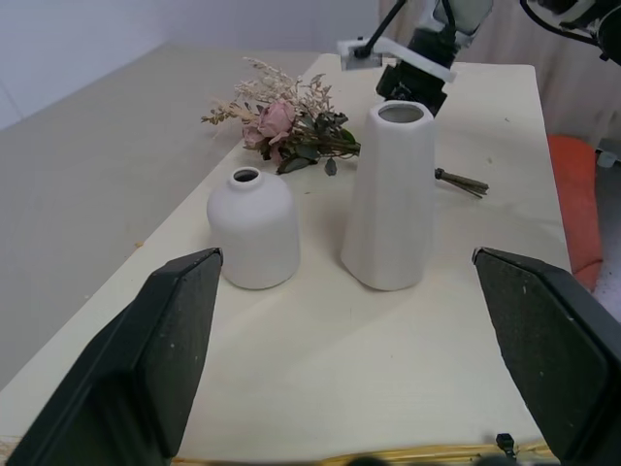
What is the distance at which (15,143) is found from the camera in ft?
1.758

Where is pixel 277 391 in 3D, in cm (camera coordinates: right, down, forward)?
(-2.2, 10.5, 25.6)

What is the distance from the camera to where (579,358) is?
0.064m

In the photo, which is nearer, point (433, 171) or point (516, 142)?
point (433, 171)

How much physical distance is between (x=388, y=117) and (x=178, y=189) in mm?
273

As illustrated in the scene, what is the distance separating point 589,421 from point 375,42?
37.6cm

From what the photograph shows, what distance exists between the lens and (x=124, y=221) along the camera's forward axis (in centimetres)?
39.4

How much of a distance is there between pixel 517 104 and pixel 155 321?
61.7 cm

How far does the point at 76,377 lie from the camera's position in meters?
0.058

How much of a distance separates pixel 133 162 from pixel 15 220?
0.141m

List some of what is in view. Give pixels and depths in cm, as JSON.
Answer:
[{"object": "vases", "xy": [390, 195], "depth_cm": 26.3}]

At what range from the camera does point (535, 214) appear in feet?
1.227

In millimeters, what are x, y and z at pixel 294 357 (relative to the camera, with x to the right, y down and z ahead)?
(-11, 88, 274)

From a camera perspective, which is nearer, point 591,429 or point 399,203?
point 591,429

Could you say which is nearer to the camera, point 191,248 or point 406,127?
point 406,127

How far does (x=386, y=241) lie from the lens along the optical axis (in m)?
0.284

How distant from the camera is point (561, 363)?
0.068m

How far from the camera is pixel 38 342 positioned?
294mm
